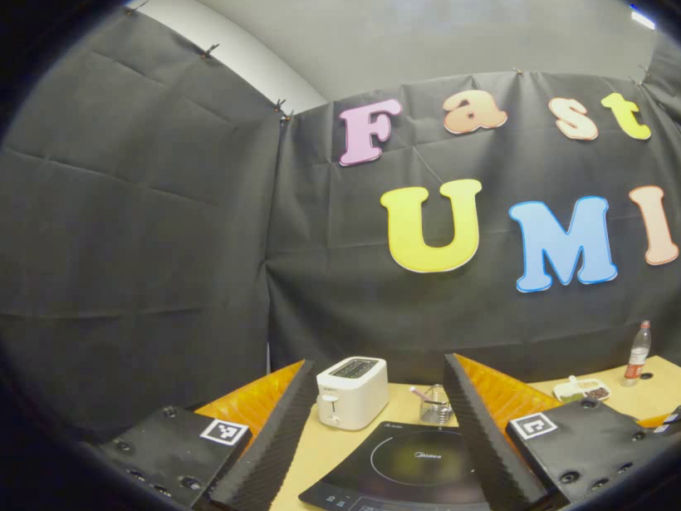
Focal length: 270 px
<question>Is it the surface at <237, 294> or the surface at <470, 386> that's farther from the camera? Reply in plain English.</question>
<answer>Probably the surface at <237, 294>.</answer>
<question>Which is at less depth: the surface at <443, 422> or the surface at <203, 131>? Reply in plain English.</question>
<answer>It looks like the surface at <443, 422> is nearer.</answer>
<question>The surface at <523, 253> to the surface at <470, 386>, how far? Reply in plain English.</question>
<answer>Around 80.2 cm.</answer>
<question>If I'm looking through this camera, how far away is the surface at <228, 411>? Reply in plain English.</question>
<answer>It's roughly 8.9 cm from the lens.</answer>
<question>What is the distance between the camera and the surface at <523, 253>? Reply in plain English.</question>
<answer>70.5 cm from the camera.</answer>
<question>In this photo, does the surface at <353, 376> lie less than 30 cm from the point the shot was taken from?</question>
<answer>No.</answer>
